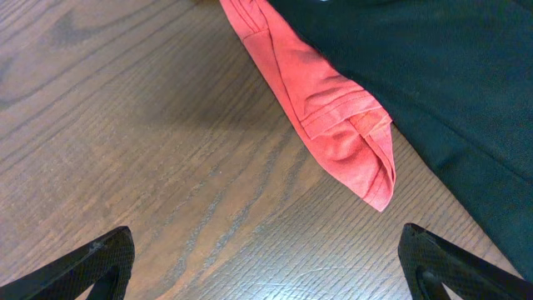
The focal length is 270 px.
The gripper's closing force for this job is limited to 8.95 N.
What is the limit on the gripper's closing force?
8.95 N
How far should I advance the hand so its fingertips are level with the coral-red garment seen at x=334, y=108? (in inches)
5.4 inches
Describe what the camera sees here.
A coral-red piece of fabric and a larger, very dark piece of fabric lie on a brown wood-grain surface. Two dark gripper fingers show at the lower left and lower right edges.
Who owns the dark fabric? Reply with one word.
Unknown
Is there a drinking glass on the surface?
No, there is no drinking glass in view.
